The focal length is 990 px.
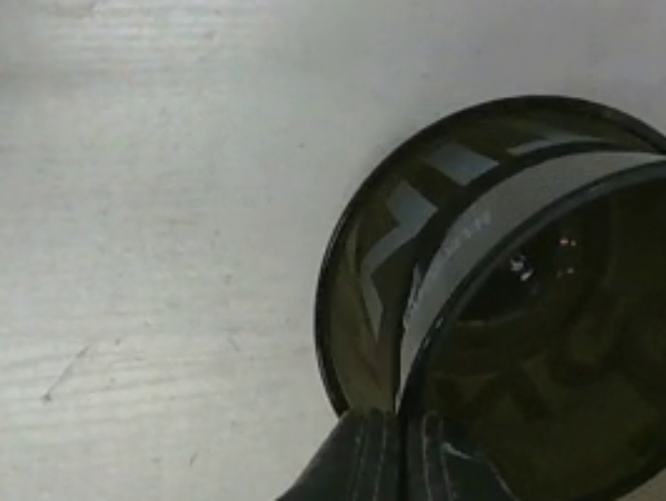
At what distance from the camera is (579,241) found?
247 mm

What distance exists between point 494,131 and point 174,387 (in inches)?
4.72

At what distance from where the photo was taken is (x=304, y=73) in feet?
0.904

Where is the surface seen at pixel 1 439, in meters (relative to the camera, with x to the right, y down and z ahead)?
(-0.097, 0.056, 0.298)

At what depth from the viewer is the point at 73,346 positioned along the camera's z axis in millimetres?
292

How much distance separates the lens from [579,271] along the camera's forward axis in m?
0.246

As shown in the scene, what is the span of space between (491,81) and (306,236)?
0.069 m

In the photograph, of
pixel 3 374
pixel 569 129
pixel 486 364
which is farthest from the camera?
pixel 3 374

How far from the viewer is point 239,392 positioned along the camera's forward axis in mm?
297

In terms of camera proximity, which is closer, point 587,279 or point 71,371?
point 587,279

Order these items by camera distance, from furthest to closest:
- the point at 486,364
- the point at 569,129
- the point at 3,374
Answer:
the point at 3,374, the point at 569,129, the point at 486,364

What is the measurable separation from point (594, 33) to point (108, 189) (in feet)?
0.472

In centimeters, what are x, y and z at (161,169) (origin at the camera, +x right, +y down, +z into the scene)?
(-4.8, -2.3, 28.1)

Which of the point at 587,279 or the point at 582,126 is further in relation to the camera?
the point at 582,126

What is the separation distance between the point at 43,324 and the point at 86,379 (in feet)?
0.067

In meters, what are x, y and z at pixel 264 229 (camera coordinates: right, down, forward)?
(-0.019, -0.006, 0.286)

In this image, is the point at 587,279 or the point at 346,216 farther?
the point at 346,216

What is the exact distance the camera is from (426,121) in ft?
0.919

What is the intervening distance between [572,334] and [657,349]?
0.026 meters

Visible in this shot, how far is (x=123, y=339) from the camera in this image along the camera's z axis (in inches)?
11.49

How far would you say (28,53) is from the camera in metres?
0.272

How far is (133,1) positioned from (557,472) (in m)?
0.165

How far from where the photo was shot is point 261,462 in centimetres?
30.3
